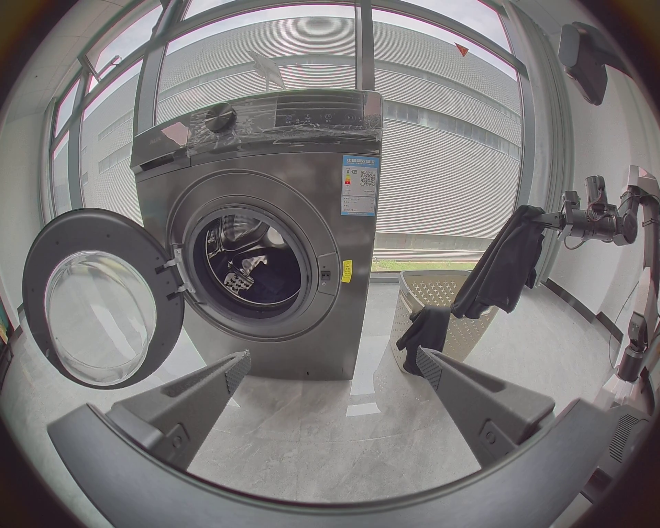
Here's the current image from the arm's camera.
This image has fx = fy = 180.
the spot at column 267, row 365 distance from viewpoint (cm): 54
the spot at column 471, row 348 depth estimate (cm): 56
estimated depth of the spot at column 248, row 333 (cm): 48
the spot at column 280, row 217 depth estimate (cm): 34
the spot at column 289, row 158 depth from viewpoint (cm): 28
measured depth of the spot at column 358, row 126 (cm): 25
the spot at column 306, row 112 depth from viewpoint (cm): 24
